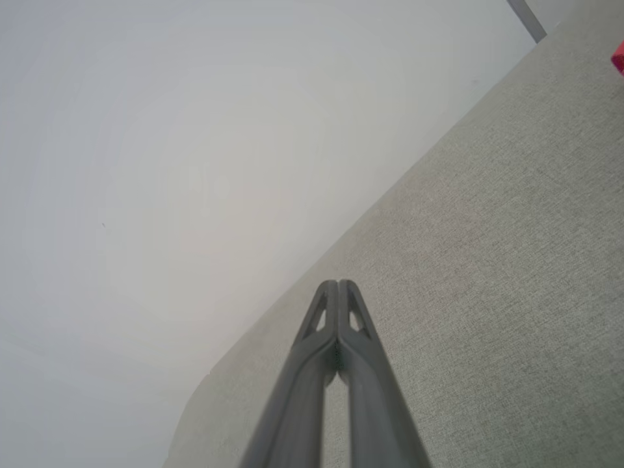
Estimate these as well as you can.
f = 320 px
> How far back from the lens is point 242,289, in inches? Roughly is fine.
31
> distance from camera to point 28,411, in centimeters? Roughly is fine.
93
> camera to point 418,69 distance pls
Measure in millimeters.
516
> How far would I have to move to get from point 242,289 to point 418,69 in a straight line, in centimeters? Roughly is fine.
59
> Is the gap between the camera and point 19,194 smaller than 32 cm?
no
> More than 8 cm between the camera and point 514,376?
yes
